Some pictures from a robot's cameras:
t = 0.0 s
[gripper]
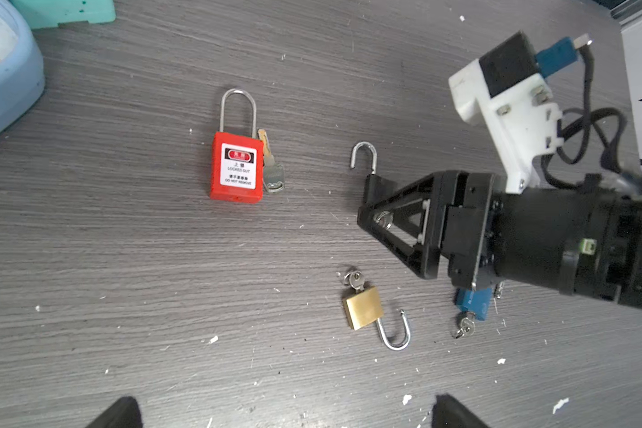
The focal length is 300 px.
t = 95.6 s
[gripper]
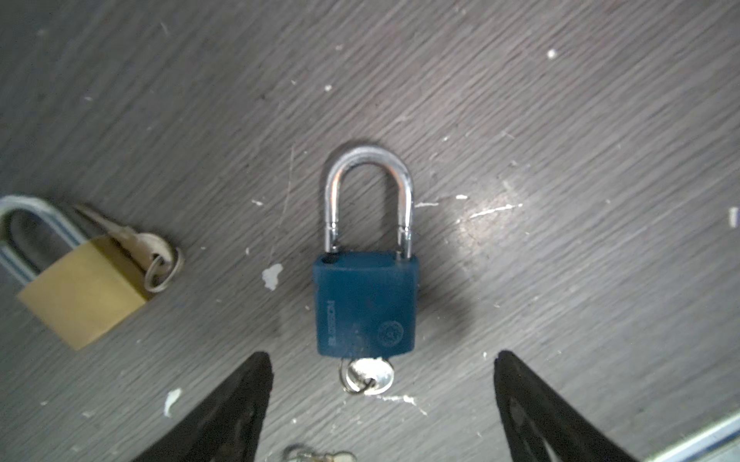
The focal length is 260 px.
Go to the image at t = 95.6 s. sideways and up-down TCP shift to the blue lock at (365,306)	0.00m to the left, 0.02m up
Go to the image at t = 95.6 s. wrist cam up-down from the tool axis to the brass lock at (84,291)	0.03m up
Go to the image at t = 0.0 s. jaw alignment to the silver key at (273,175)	0.01m to the left, 0.02m up
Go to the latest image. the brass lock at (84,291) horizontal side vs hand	left
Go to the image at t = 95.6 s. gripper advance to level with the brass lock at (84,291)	0.01m
